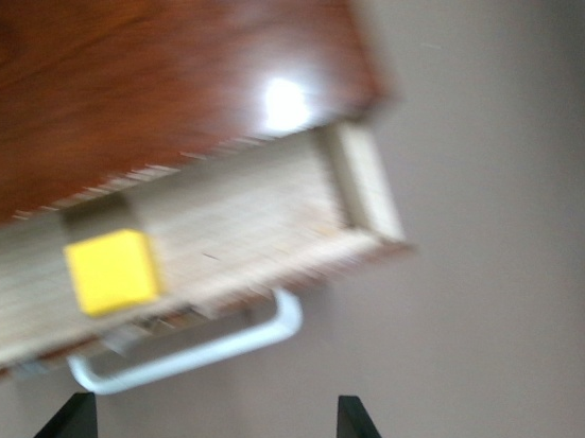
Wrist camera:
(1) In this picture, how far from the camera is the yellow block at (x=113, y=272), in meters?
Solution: 0.274 m
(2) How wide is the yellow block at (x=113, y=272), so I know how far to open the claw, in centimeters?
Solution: 5.9 cm
